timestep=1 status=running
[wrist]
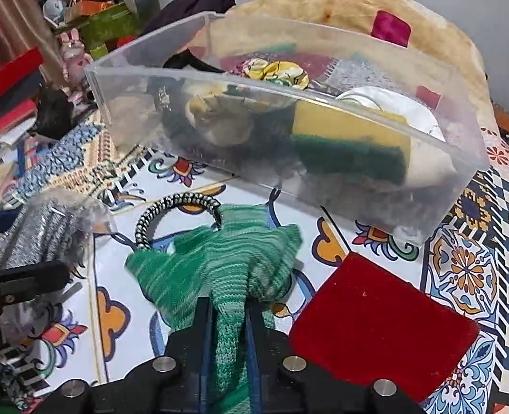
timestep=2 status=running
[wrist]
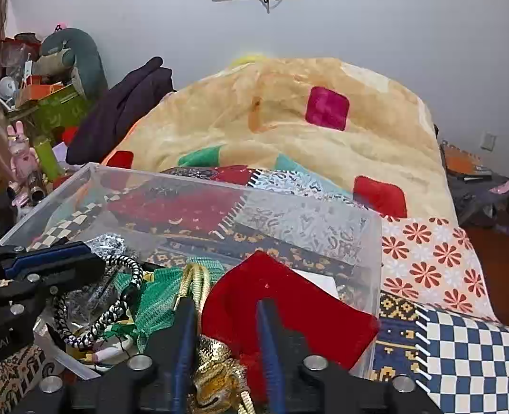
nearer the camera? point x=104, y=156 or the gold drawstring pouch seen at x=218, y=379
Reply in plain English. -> It looks like the gold drawstring pouch seen at x=218, y=379 is nearer.
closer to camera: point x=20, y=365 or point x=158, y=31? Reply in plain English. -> Point x=20, y=365 sits closer.
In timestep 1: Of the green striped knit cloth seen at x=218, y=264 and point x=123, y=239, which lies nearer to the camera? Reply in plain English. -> The green striped knit cloth seen at x=218, y=264, by the look of it.
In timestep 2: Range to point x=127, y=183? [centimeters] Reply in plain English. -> 24.4 cm, roughly.
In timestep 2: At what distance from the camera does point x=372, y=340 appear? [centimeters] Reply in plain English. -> It's 11.0 cm away.
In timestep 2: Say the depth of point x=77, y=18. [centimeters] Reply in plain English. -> 126.7 cm.
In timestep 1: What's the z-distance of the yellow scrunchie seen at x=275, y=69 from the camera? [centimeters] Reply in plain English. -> I'd estimate 19.6 cm.
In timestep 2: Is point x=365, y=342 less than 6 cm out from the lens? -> No.
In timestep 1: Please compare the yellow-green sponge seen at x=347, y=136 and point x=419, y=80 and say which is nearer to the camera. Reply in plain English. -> The yellow-green sponge seen at x=347, y=136 is the nearer one.
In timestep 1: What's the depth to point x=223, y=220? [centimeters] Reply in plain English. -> About 14.8 cm from the camera.
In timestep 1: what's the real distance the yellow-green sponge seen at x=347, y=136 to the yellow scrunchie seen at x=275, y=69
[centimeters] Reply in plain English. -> Around 9.4 cm, point to point.
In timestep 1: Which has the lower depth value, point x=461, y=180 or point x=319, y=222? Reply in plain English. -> Point x=461, y=180 is in front.
